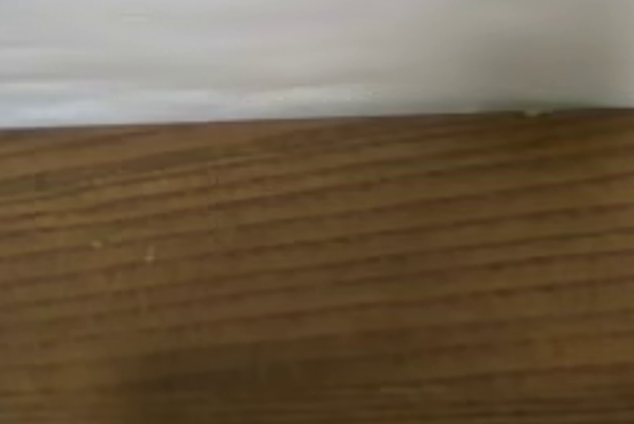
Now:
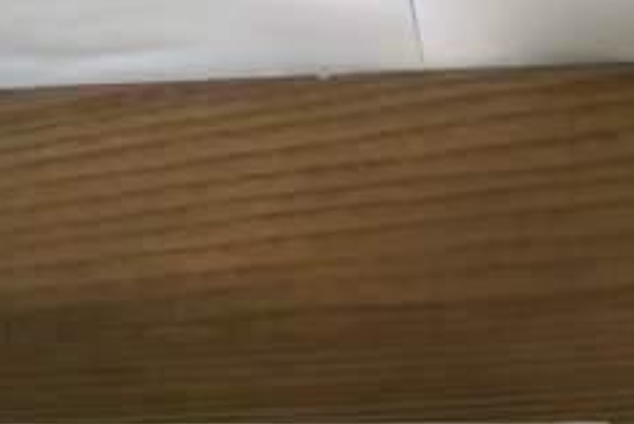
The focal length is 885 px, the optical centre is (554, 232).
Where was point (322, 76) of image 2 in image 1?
[529, 113]
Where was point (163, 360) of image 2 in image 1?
out of view
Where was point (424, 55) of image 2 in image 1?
out of view
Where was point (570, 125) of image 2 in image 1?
out of view
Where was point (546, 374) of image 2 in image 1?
out of view
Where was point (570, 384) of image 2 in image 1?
out of view
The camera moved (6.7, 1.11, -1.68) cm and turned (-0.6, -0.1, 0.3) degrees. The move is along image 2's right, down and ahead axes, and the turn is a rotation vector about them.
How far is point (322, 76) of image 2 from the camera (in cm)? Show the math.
In image 1: (529, 113)
Lens distortion: small
With the camera's turn undone = (529, 113) rotated by (0.6, 0.1, -0.3) degrees = (530, 104)
Parallax in x = 530 − 322 = 208 px
Pixels from centre = 530 − 554 = -24 px
Depth = (focal length × move right − pixels from centre × move ahead) ÷ parallax = (885 × 6.7 − (-24) × (-1.68)) ÷ 208 = (5929.5 − 40.32) ÷ 208 = 5889.18 ÷ 208 = 28.3 cm
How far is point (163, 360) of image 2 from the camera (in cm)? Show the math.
In image 1: out of view, so can't triangulate
Depth ≈ 23.5 cm
